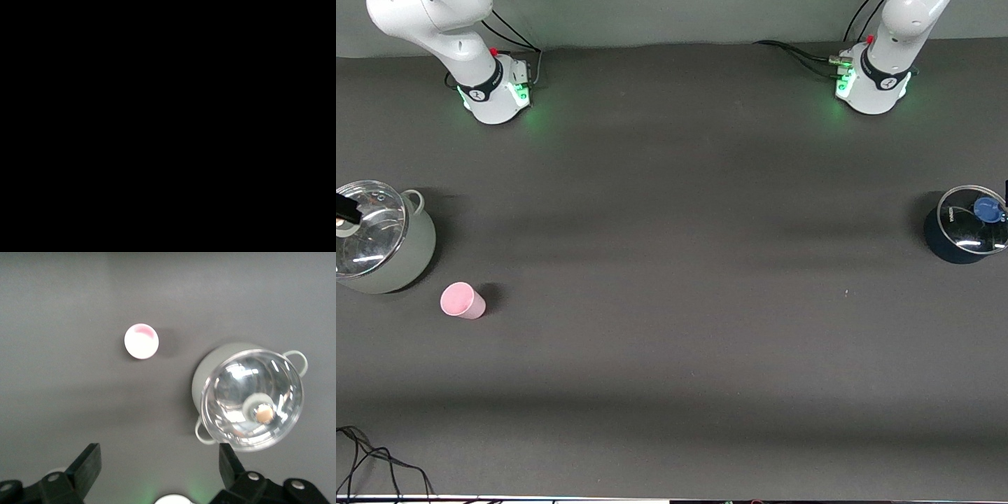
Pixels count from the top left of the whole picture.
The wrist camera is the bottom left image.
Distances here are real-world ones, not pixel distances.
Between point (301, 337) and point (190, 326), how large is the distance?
0.313 meters

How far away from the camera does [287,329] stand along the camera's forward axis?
1.812 feet

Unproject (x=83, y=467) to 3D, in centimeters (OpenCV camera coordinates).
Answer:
(-5.2, 5.3, 12.1)

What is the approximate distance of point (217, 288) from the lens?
0.513 m

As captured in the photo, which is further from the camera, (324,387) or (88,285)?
(324,387)

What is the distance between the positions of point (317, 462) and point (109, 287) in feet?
2.792

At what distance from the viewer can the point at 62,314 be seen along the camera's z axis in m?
0.507

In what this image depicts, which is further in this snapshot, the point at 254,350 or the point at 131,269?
the point at 131,269

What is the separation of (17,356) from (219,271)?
1.856 ft

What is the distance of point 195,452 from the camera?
2.114ft

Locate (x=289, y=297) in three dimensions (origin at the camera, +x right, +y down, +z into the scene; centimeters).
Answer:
(31.5, -21.4, 52.8)

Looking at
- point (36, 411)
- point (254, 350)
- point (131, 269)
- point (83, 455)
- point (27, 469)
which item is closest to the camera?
point (83, 455)

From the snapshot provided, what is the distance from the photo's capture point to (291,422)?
483mm

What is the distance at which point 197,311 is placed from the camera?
526 millimetres

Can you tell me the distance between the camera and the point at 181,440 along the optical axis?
0.630 metres

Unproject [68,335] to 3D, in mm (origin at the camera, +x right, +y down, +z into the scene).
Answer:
(-261, -113, 522)

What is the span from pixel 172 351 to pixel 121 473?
0.423m

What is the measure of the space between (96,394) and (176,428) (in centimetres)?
25.3

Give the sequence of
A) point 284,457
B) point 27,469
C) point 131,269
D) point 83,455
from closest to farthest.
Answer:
point 83,455 → point 131,269 → point 27,469 → point 284,457

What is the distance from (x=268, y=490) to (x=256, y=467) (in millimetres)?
671

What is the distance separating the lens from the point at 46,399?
0.566 m

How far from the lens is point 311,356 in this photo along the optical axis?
57.8cm

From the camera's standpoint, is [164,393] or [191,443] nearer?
[164,393]
